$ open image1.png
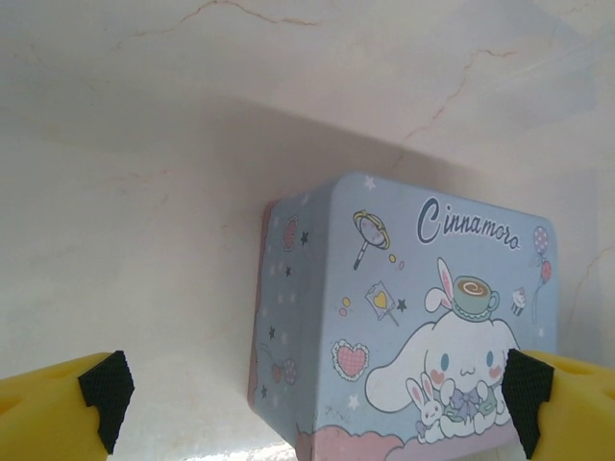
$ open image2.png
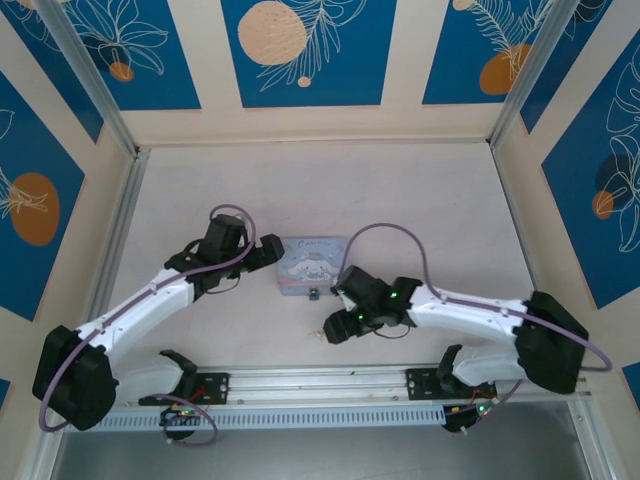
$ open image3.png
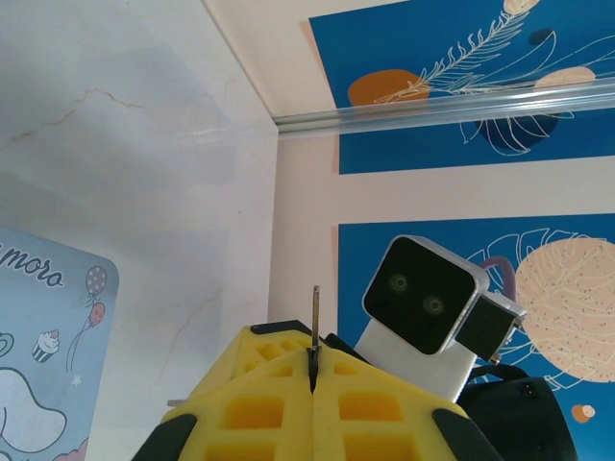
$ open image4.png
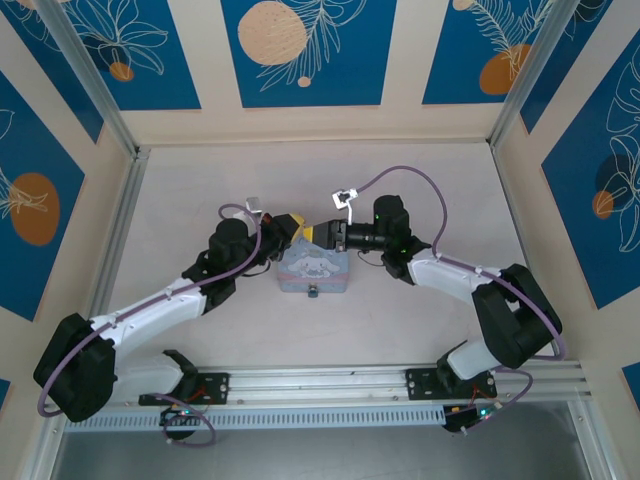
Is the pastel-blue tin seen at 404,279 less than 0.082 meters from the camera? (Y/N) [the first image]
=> N
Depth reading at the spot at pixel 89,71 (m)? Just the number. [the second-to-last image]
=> 0.321
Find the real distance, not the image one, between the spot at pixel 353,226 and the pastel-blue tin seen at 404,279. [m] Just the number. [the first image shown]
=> 0.037
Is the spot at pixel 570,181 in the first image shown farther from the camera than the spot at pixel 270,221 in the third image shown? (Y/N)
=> N
